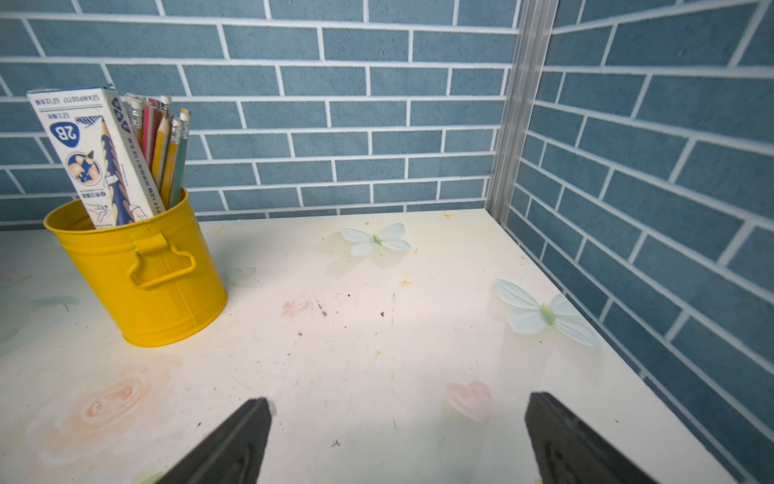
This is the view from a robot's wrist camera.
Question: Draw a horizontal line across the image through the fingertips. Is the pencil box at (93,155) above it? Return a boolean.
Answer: true

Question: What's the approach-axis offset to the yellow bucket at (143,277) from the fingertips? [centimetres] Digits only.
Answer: 13.2

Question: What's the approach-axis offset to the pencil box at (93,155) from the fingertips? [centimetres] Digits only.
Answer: 15.7

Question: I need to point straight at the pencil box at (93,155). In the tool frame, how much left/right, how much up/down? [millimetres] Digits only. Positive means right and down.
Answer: -235, -56

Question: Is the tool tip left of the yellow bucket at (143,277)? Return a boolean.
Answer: false

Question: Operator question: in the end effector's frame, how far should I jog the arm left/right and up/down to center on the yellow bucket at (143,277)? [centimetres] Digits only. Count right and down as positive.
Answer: -21.2, 3.3

